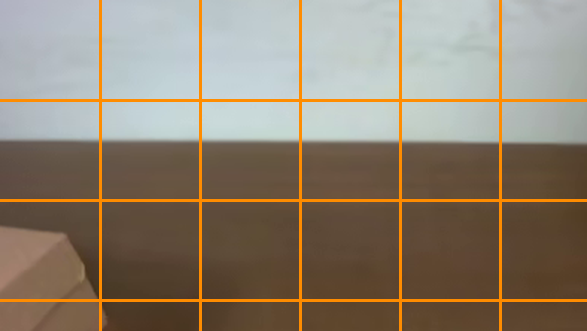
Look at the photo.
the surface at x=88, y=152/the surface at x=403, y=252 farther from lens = surface at x=88, y=152
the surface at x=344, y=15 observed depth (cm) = 60.4
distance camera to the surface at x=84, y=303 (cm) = 40.7
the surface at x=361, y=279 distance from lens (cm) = 44.9
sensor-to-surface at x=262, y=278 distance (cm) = 46.5
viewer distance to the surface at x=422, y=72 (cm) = 62.4
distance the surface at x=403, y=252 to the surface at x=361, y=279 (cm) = 5.8
